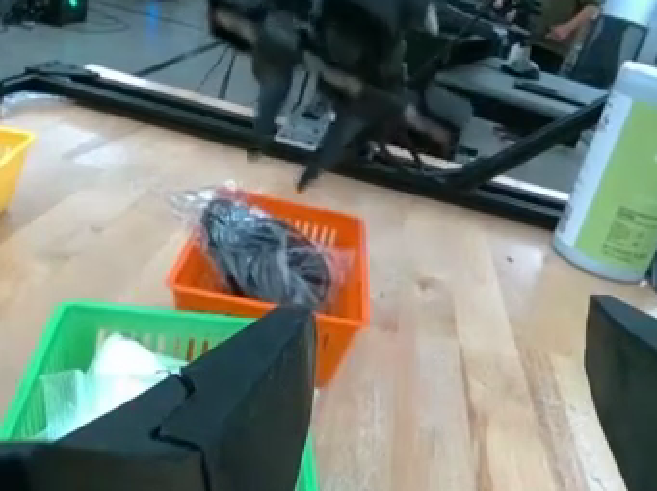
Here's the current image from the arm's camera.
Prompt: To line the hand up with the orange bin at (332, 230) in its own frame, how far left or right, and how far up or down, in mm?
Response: To center the orange bin at (332, 230) on the tool axis, the gripper moves 55 mm to the left and 120 mm down.

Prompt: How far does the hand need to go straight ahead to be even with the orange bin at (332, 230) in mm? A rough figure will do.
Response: The along-axis distance from the fingertips to the orange bin works out to 340 mm.

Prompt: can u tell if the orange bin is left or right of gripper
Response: The lateral correction needed for the orange bin is to the left.

